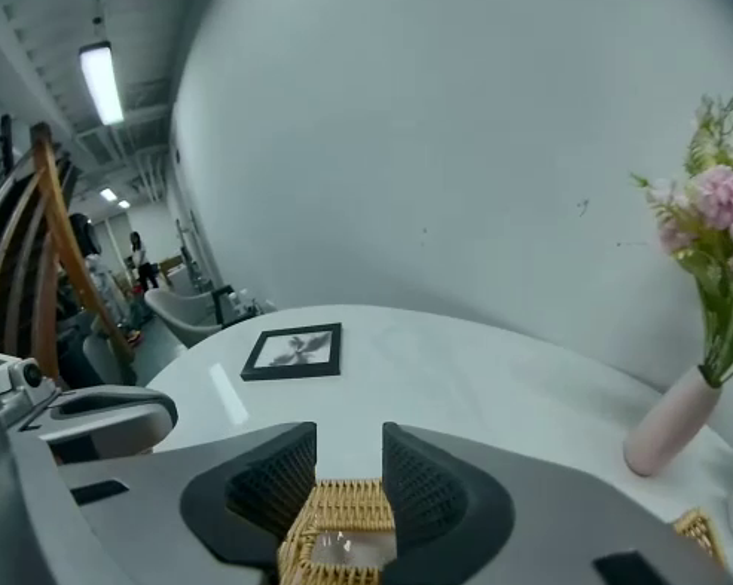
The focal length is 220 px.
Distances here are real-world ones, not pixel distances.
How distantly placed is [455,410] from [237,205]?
1.32m

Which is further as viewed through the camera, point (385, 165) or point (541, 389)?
point (385, 165)

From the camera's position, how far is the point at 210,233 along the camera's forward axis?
1875mm

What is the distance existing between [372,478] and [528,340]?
324 millimetres

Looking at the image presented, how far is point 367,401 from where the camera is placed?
0.882 feet

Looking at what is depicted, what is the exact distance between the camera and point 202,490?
0.04 meters

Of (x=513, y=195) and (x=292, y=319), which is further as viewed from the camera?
(x=292, y=319)

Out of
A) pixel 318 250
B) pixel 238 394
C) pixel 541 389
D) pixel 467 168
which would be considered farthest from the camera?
pixel 318 250

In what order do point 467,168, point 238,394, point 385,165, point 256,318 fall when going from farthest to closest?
point 256,318 → point 385,165 → point 467,168 → point 238,394

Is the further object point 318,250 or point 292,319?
point 318,250

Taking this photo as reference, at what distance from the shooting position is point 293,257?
0.83 metres

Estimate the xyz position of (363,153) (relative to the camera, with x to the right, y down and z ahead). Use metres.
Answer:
(-0.003, -0.295, 0.442)

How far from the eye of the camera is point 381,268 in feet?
1.75

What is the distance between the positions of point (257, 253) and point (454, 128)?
107.1cm

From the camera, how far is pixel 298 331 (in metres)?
0.40

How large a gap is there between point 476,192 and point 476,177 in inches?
0.92

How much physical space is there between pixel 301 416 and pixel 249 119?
1010 millimetres

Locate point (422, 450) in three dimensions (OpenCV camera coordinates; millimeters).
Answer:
(22, 59, 72)

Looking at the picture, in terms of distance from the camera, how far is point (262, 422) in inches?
9.65

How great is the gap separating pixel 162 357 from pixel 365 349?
2.66 m

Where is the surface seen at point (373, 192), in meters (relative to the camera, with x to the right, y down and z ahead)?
(0.018, -0.215, 0.466)

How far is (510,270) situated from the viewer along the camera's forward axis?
0.34 meters

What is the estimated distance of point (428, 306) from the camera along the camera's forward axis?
478 millimetres
